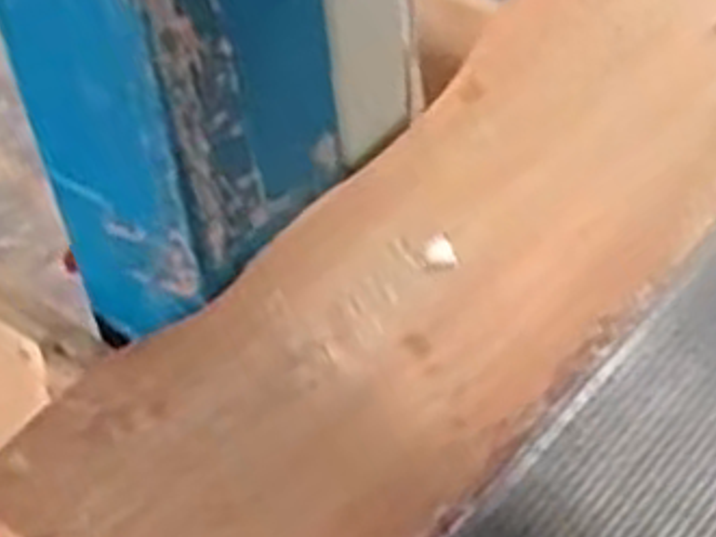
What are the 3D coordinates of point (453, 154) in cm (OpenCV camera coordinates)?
(5.3, -6.2, 78.7)

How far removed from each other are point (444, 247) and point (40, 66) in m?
0.213

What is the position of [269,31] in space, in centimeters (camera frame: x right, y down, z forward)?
(-4.0, -10.9, 67.7)

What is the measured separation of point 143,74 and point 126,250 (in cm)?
12.4

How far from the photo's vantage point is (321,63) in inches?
28.34

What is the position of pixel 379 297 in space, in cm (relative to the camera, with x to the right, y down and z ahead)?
(1.1, 1.5, 70.7)

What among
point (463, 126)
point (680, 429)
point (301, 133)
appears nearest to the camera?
point (680, 429)

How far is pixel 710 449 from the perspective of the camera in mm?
647

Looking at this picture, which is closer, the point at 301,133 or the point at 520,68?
the point at 301,133

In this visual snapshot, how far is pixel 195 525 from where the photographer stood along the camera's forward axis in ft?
2.070

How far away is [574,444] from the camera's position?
2.135 ft

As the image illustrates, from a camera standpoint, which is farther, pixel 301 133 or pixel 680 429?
pixel 301 133

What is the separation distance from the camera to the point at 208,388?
679mm

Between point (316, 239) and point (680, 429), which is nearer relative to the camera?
point (680, 429)

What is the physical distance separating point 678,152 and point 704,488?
0.737 ft

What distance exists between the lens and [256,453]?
654 mm

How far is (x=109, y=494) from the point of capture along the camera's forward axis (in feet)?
2.112

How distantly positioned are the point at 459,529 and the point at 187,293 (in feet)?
0.658

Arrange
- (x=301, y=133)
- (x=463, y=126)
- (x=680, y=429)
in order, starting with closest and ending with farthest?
(x=680, y=429), (x=301, y=133), (x=463, y=126)

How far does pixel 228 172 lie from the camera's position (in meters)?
0.684

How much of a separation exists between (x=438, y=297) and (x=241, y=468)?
0.448 feet

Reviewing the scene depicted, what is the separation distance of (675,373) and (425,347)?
12.3 centimetres

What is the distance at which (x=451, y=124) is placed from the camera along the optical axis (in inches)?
31.66
